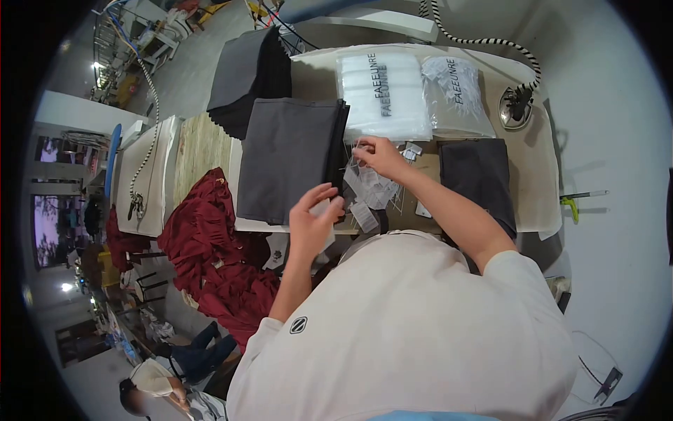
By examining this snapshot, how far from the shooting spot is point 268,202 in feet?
1.744

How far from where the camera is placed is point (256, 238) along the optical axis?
971 millimetres

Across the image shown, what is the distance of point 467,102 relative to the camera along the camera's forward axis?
2.035 ft

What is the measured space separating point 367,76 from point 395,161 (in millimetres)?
487

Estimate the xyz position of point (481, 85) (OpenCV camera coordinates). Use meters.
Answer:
(0.509, -0.522, 0.639)

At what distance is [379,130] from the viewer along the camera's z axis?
26.35 inches

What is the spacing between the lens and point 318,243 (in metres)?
0.373

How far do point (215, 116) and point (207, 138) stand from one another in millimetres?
423

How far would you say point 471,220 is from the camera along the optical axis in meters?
0.376

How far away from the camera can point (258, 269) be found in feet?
3.082

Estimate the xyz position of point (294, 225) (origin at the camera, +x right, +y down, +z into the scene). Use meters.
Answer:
(-0.105, 0.017, 0.375)

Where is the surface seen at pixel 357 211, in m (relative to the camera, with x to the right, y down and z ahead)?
(0.013, -0.014, 0.705)

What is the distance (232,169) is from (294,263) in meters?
0.688

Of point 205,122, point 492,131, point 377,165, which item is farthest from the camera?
point 205,122

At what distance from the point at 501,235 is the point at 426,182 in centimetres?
18.8

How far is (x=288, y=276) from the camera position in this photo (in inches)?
14.86

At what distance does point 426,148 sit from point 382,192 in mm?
221

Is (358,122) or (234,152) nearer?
(358,122)

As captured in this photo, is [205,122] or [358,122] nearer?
[358,122]

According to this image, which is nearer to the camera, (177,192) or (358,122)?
(358,122)

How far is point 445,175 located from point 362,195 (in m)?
0.278

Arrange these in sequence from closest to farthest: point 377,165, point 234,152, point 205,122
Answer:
1. point 377,165
2. point 234,152
3. point 205,122

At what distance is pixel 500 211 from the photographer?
558 millimetres
